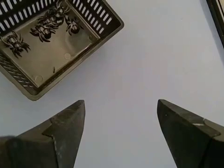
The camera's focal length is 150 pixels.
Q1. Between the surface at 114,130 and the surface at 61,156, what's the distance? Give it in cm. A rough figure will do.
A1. 18 centimeters

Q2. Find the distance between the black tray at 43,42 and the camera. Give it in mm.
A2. 217 millimeters

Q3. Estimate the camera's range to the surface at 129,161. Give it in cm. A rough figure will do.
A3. 24 centimeters

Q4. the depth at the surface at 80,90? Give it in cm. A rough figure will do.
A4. 23 centimeters

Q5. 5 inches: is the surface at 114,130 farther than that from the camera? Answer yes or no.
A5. yes

